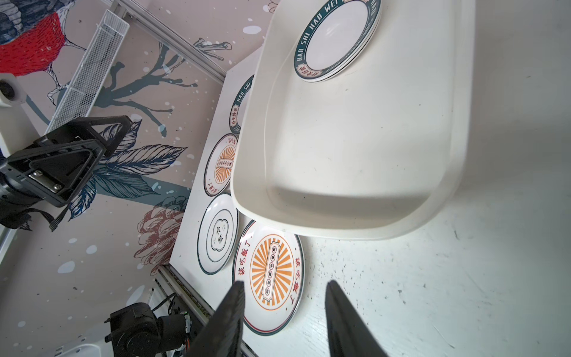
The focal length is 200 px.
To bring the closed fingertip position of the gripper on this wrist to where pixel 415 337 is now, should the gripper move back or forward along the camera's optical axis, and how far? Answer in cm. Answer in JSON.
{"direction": "forward", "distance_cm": 10.4}

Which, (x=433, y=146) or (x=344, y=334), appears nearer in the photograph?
(x=344, y=334)

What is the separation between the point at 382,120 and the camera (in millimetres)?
286

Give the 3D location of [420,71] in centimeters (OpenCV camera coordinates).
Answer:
(18.2, -13.0, 26.8)

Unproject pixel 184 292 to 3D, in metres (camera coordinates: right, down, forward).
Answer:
(-0.273, 0.301, 0.550)

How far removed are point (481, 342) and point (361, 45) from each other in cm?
37.5

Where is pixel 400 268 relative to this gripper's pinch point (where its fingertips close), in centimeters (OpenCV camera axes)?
(13.1, 4.7, 13.0)

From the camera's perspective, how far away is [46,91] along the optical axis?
52.8 centimetres

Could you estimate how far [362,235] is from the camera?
175 mm

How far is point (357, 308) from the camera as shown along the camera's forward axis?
0.793ft

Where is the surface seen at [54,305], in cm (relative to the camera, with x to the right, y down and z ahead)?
(-62.2, 33.0, 54.1)

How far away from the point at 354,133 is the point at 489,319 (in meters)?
0.236

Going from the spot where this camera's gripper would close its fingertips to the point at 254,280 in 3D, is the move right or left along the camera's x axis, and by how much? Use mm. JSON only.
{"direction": "left", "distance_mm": 53}

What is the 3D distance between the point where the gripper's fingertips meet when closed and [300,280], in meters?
0.214

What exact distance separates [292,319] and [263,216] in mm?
153

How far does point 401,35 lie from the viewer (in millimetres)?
303

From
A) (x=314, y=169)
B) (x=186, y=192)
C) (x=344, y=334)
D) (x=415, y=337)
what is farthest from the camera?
(x=186, y=192)

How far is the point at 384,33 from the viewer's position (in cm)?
32.6

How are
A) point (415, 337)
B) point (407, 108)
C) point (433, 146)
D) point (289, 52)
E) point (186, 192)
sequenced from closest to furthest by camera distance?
point (415, 337) → point (433, 146) → point (407, 108) → point (289, 52) → point (186, 192)

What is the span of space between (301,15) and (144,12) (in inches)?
21.85

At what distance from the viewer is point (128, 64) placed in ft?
2.126

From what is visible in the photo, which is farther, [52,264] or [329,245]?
[52,264]

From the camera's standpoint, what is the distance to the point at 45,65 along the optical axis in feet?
1.733

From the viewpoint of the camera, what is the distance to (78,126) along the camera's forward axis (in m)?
0.299

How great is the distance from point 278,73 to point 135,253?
0.698 meters

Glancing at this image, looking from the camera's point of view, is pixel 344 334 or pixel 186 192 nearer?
pixel 344 334

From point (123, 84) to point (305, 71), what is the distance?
610mm
